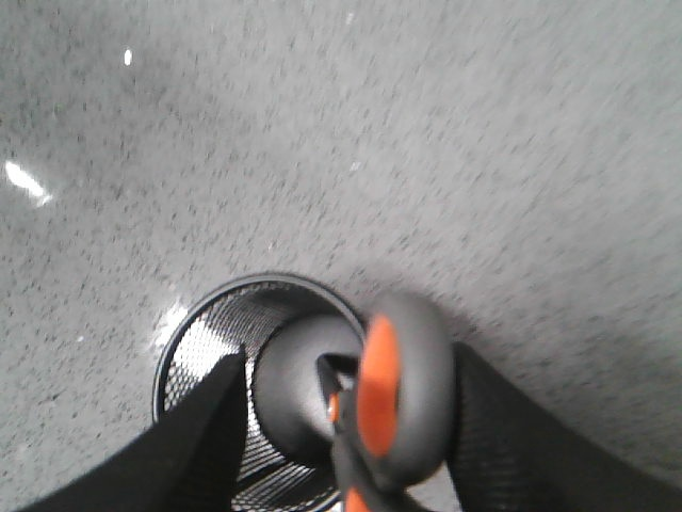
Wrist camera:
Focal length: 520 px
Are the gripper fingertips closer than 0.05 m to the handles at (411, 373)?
yes
